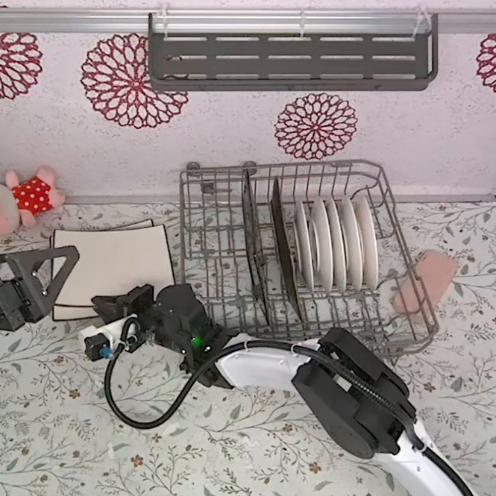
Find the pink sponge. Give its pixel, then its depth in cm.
(434, 268), 109.6 cm
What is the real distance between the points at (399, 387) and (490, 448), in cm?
36.0
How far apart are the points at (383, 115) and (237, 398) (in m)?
0.64
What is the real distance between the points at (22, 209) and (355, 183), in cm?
73.2
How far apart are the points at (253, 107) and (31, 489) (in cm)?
79.0
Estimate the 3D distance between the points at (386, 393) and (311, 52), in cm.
59.3
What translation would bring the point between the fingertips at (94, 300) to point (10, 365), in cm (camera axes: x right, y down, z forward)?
-15.6, 11.8, 3.8
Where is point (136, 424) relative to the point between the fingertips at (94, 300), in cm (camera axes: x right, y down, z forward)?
9.0, 17.3, -12.2
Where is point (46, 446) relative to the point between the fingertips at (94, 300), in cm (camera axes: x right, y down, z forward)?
-6.4, 22.9, -5.6
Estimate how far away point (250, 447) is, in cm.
88.7
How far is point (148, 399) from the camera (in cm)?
94.0
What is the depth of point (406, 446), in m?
0.63
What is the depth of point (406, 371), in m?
0.97
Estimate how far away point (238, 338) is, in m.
0.79
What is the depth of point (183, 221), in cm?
117.5
